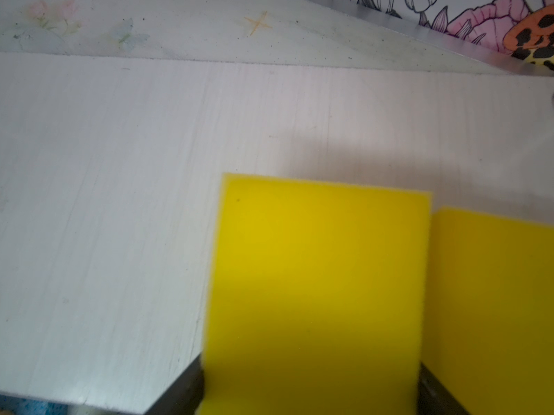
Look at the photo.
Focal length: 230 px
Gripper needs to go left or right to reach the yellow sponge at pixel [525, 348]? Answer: right
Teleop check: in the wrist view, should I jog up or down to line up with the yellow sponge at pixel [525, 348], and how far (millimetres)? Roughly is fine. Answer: 6 up
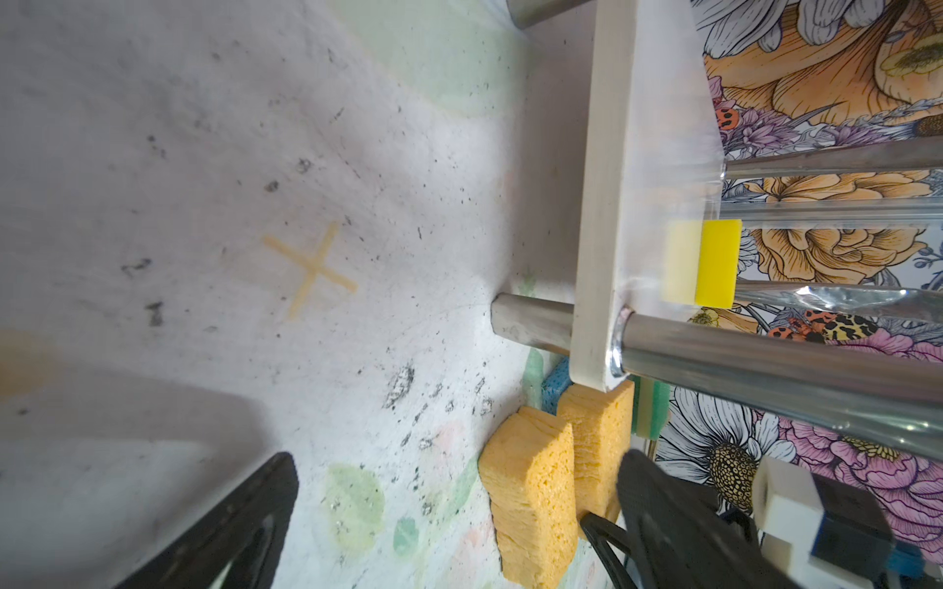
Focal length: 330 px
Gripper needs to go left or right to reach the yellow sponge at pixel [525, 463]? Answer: right
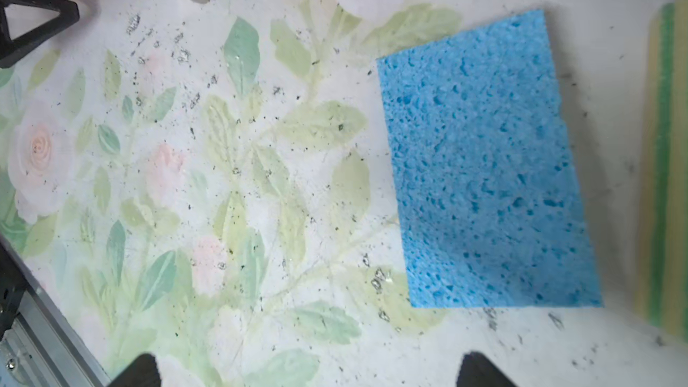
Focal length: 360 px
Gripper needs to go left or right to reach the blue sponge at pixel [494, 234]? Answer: right
